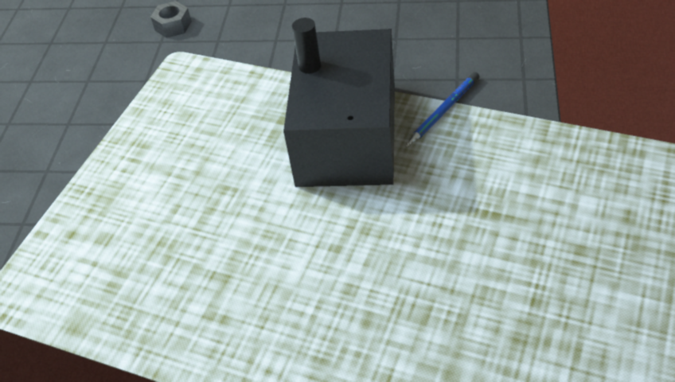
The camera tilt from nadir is 41°.
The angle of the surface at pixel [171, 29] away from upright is 0°.
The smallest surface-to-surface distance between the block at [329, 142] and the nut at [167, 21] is 155 millimeters.
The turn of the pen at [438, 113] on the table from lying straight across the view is 51°.
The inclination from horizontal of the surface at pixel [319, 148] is 90°.
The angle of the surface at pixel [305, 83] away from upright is 90°.
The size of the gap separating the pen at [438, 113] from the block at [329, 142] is 10 millimeters.
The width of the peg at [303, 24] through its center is 17 millimeters.
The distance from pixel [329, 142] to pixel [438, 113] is 117 millimeters.
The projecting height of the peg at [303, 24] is 41 millimeters.
